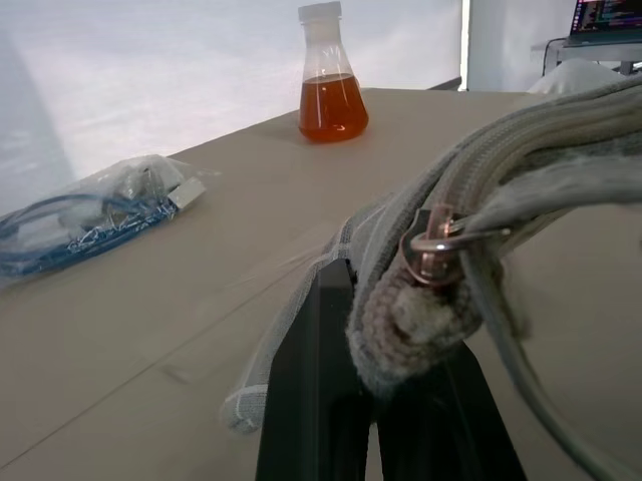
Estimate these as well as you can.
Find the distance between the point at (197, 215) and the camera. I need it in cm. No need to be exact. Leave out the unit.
40
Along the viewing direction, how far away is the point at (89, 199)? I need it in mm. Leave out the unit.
407
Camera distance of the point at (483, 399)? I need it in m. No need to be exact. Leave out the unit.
0.06
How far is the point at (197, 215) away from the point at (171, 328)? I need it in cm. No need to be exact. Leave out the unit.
17
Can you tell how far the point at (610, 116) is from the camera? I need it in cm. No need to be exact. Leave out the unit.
7
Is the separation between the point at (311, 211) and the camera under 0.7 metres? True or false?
true
